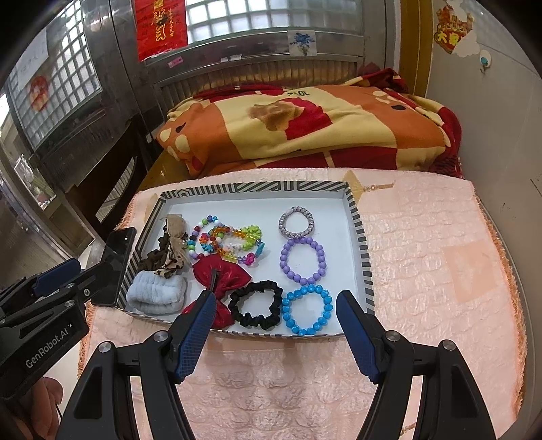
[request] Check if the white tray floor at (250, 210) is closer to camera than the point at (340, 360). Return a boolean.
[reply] False
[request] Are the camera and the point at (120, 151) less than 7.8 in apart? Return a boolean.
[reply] False
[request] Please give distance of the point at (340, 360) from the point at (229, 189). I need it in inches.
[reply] Around 12 in.
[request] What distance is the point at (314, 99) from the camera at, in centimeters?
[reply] Around 36 cm.
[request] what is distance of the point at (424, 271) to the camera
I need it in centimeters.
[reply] Around 24 cm.
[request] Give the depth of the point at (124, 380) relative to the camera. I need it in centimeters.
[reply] Around 6 cm.
